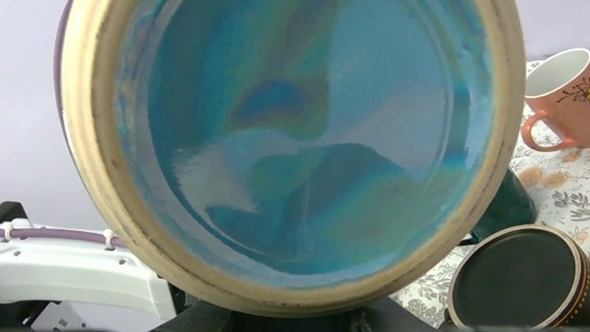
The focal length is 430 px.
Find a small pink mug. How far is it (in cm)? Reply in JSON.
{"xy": [568, 96], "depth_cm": 47.3}
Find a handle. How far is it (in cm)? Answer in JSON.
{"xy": [565, 144], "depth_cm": 52.3}
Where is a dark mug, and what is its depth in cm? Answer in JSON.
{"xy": [528, 283], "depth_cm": 29.9}
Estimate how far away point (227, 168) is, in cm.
7.7
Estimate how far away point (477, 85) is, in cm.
7.6
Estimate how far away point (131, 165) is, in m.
0.07
